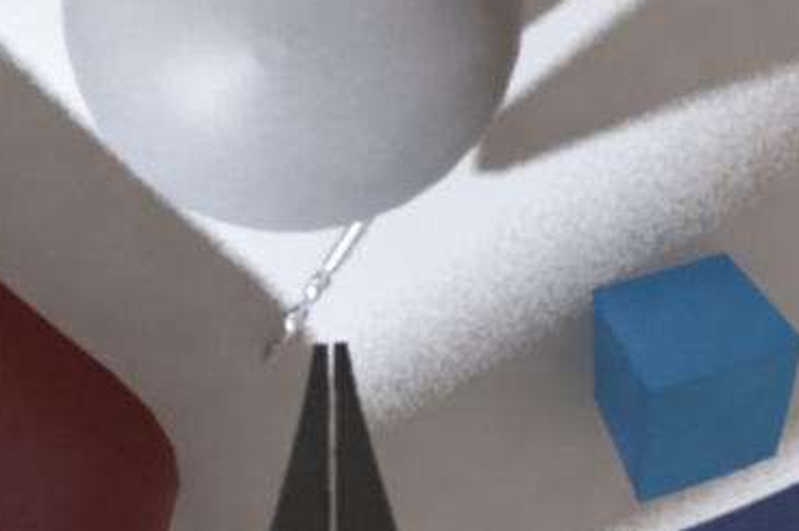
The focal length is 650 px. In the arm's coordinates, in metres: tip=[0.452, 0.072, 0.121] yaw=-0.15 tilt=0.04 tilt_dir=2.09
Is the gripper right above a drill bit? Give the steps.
Drill bit: at (316, 288)
Spot straight below the gripper: (333, 249)
Offset right in the picture ≈ -0.003 m
Offset up in the picture ≈ -0.011 m
Picture right, in the arm's axes = (cos(yaw), sin(yaw)) = (cos(-0.15), sin(-0.15)) = (0.989, -0.149)
Picture up, in the arm's axes = (-sin(yaw), cos(yaw)) = (0.149, 0.989)
Move = offset right · picture right + offset up · picture up = -0.003 · (0.989, -0.149) + (-0.011) · (0.149, 0.989) = (-0.005, -0.010) m
Goal = tip + move = (0.452, 0.072) + (-0.005, -0.010) = (0.447, 0.062) m
Distance to move = √((-0.005)² + (-0.010)²) = 0.011 m
Lined up (within 0.02 m)? 0.011 < 0.02, so yes
